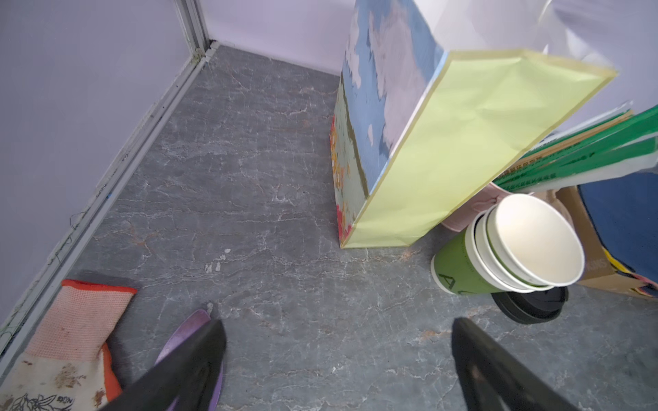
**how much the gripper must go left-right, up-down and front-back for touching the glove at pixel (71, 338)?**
0.261 m to the left, 0.130 m down, 0.092 m forward

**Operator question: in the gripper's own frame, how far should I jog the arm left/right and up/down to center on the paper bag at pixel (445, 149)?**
0.085 m to the right, 0.044 m up

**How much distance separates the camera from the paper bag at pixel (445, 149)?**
0.170 m

